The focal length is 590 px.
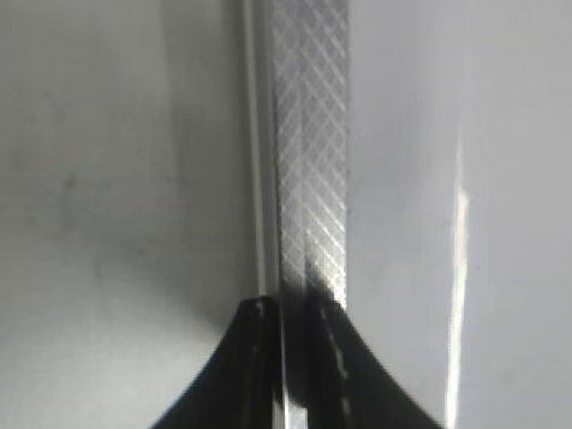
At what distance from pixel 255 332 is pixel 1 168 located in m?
0.052

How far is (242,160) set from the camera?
0.393ft

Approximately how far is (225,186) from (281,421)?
0.178 feet

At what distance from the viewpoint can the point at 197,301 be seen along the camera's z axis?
127 mm

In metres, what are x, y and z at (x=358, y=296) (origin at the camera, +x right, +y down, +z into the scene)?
(0.017, 0.019, 0.139)

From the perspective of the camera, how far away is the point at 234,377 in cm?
8.8

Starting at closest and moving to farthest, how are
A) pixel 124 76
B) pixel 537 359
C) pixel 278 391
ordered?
pixel 124 76 < pixel 278 391 < pixel 537 359

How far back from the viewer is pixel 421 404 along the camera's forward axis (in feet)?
0.513

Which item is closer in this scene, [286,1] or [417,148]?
[286,1]

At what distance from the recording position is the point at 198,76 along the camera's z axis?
0.112m

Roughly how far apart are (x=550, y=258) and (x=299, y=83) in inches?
3.36

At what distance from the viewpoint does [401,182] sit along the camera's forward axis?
5.23 inches

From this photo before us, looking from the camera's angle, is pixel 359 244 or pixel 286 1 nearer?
pixel 286 1

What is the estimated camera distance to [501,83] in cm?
13.3

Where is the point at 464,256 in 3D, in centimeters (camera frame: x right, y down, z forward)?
(4.3, 1.0, 14.6)

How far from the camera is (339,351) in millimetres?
95

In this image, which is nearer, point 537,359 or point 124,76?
point 124,76

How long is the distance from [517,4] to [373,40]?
0.035 meters

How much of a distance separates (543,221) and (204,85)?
9.2 cm

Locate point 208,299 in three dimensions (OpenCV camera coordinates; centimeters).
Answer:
(-1.7, 1.8, 12.8)

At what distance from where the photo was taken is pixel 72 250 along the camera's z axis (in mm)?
115

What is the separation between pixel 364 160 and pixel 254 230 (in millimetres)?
28

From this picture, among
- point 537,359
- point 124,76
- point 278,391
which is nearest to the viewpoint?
point 124,76
